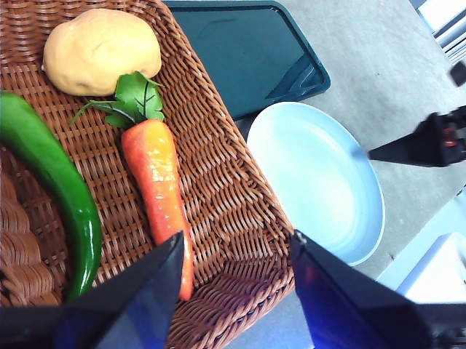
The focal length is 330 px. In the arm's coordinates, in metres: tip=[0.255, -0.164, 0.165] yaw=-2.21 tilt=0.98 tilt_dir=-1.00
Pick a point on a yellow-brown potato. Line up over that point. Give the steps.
Yellow-brown potato: pixel (103, 49)
Where the gripper would land: (143, 303)
Offset right in the picture ≈ -0.071 m
Offset up in the picture ≈ 0.164 m
Picture right, in the arm's axes = (cos(yaw), sin(yaw)) = (cos(-2.21), sin(-2.21)) = (-0.597, -0.803)
Picture up, in the arm's axes = (-sin(yaw), cos(yaw)) = (0.803, -0.597)
Move = offset right × picture right + offset up × picture up = -0.071 × (-0.597, -0.803) + 0.164 × (0.803, -0.597) = (0.174, -0.041) m
Target = tip + move = (0.255, -0.164) + (0.174, -0.041) = (0.429, -0.205) m
Distance to move = √(0.174² + (-0.041)²) = 0.179 m
Lined up to begin with (within 0.02 m)? 0.179 ≥ 0.02, so no
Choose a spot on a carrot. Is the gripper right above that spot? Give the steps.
Carrot: pixel (156, 192)
Where the gripper would land: (143, 303)
Offset right in the picture ≈ -0.011 m (measured parallel to the ground, though from here the point appears right of the landing spot)
Offset up in the picture ≈ 0.073 m
Picture right, in the arm's axes = (cos(yaw), sin(yaw)) = (cos(-2.21), sin(-2.21)) = (-0.597, -0.803)
Picture up, in the arm's axes = (-sin(yaw), cos(yaw)) = (0.803, -0.597)
Move = offset right × picture right + offset up × picture up = -0.011 × (-0.597, -0.803) + 0.073 × (0.803, -0.597) = (0.065, -0.035) m
Target = tip + move = (0.255, -0.164) + (0.065, -0.035) = (0.320, -0.199) m
Distance to move = √(0.065² + (-0.035)²) = 0.074 m
Lined up (within 0.02 m)? 0.074 ≥ 0.02, so no
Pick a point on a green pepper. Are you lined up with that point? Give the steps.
Green pepper: pixel (54, 178)
Where the gripper would land: (143, 303)
Offset right in the picture ≈ -0.079 m
Offset up in the picture ≈ 0.067 m
Picture right, in the arm's axes = (cos(yaw), sin(yaw)) = (cos(-2.21), sin(-2.21)) = (-0.597, -0.803)
Picture up, in the arm's axes = (-sin(yaw), cos(yaw)) = (0.803, -0.597)
Move = offset right × picture right + offset up × picture up = -0.079 × (-0.597, -0.803) + 0.067 × (0.803, -0.597) = (0.101, 0.023) m
Target = tip + move = (0.255, -0.164) + (0.101, 0.023) = (0.356, -0.141) m
Distance to move = √(0.101² + 0.023²) = 0.104 m
Lined up (within 0.02 m)? 0.104 ≥ 0.02, so no
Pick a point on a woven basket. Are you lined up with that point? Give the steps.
Woven basket: pixel (233, 219)
Where the gripper would land: (143, 303)
Offset right in the picture ≈ 0.063 m
Offset up in the picture ≈ 0.071 m
Picture right, in the arm's axes = (cos(yaw), sin(yaw)) = (cos(-2.21), sin(-2.21)) = (-0.597, -0.803)
Picture up, in the arm's axes = (-sin(yaw), cos(yaw)) = (0.803, -0.597)
Move = offset right × picture right + offset up × picture up = 0.063 × (-0.597, -0.803) + 0.071 × (0.803, -0.597) = (0.019, -0.093) m
Target = tip + move = (0.255, -0.164) + (0.019, -0.093) = (0.274, -0.257) m
Distance to move = √(0.019² + (-0.093)²) = 0.095 m
Lined up (within 0.02 m)? 0.095 ≥ 0.02, so no
